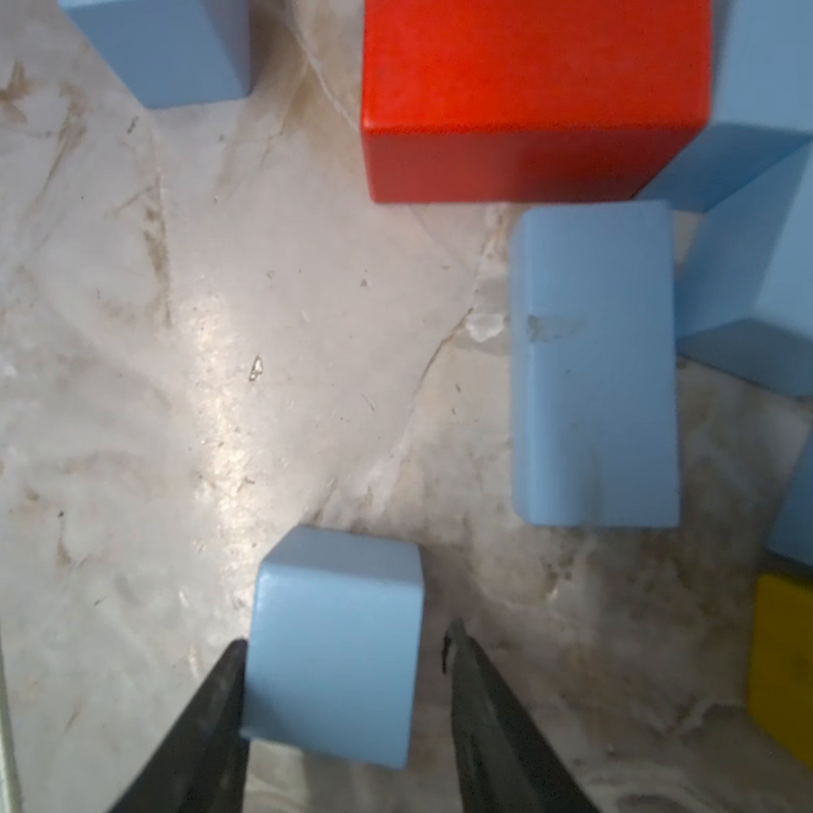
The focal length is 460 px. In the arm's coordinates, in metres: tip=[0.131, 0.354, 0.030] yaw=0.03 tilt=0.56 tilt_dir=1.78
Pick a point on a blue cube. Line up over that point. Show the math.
Blue cube: at (175, 46)
Where the gripper would land: (357, 664)
Offset right in the picture ≈ -0.038 m
Offset up in the picture ≈ 0.123 m
Picture right, in the arm's axes = (cos(yaw), sin(yaw)) = (cos(0.03), sin(0.03)) = (1.000, 0.030)
Picture up, in the arm's axes = (-sin(yaw), cos(yaw)) = (-0.030, 1.000)
Move = offset right * picture right + offset up * picture up = -0.038 * (1.000, 0.030) + 0.123 * (-0.030, 1.000) = (-0.042, 0.122) m
Goal = tip + move = (0.131, 0.354) + (-0.042, 0.122) = (0.089, 0.476) m
Length of the move = sqrt((-0.042)^2 + 0.122^2) = 0.129 m
Lined up to begin with (within 0.02 m)? 0.129 >= 0.02, so no
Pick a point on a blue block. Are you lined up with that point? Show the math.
Blue block: at (595, 430)
Where the gripper would land: (357, 664)
Offset right in the picture ≈ 0.047 m
Offset up in the picture ≈ 0.046 m
Picture right, in the arm's axes = (cos(yaw), sin(yaw)) = (cos(0.03), sin(0.03)) = (1.000, 0.030)
Picture up, in the arm's axes = (-sin(yaw), cos(yaw)) = (-0.030, 1.000)
Move = offset right * picture right + offset up * picture up = 0.047 * (1.000, 0.030) + 0.046 * (-0.030, 1.000) = (0.046, 0.047) m
Goal = tip + move = (0.131, 0.354) + (0.046, 0.047) = (0.177, 0.401) m
Length of the move = sqrt(0.046^2 + 0.047^2) = 0.066 m
Lined up (within 0.02 m)? 0.066 >= 0.02, so no
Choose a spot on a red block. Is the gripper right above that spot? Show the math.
Red block: at (528, 99)
Where the gripper would land: (357, 664)
Offset right in the picture ≈ 0.032 m
Offset up in the picture ≈ 0.098 m
Picture right, in the arm's axes = (cos(yaw), sin(yaw)) = (cos(0.03), sin(0.03)) = (1.000, 0.030)
Picture up, in the arm's axes = (-sin(yaw), cos(yaw)) = (-0.030, 1.000)
Move = offset right * picture right + offset up * picture up = 0.032 * (1.000, 0.030) + 0.098 * (-0.030, 1.000) = (0.029, 0.099) m
Goal = tip + move = (0.131, 0.354) + (0.029, 0.099) = (0.160, 0.453) m
Length of the move = sqrt(0.029^2 + 0.099^2) = 0.103 m
Lined up (within 0.02 m)? 0.103 >= 0.02, so no
